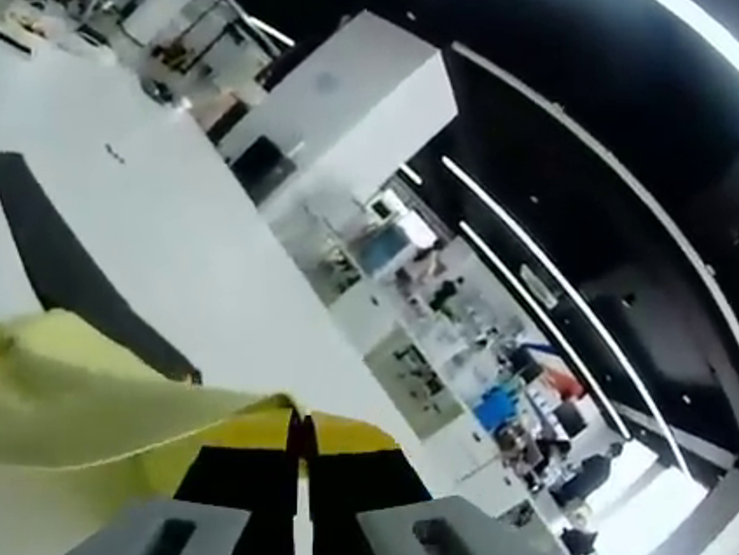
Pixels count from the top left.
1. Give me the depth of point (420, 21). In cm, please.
around 285.4cm
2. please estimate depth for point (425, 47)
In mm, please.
around 2788mm
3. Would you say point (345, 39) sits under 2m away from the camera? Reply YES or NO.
NO
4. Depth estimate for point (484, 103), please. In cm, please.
around 327.9cm
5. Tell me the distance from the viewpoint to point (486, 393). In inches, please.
around 94.7in
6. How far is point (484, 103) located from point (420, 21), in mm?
around 1016mm
